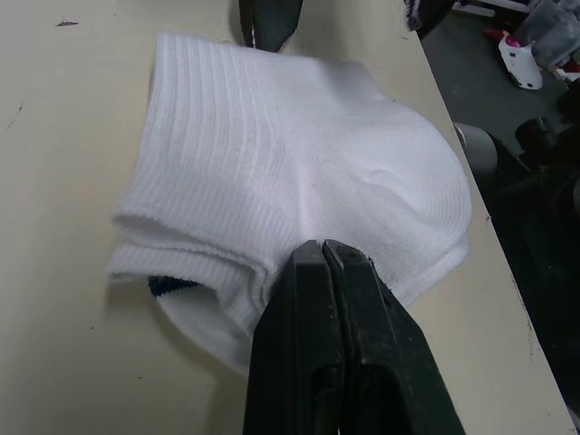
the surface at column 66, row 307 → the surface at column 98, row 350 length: 14 mm
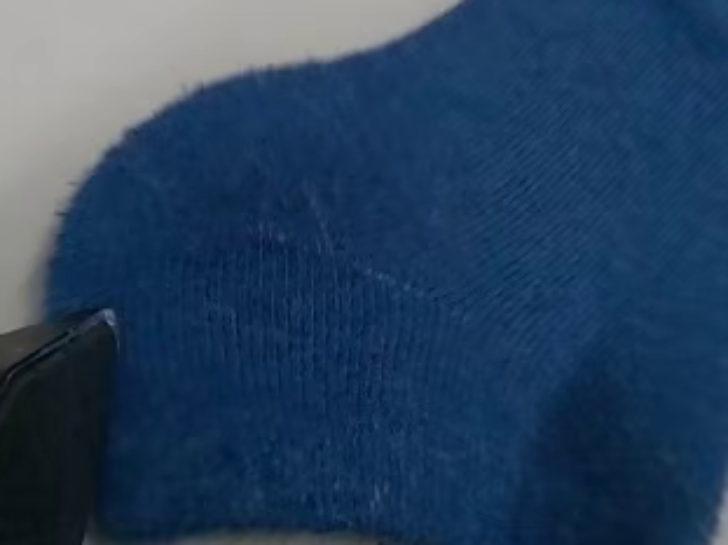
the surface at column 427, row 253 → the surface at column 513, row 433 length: 25 mm
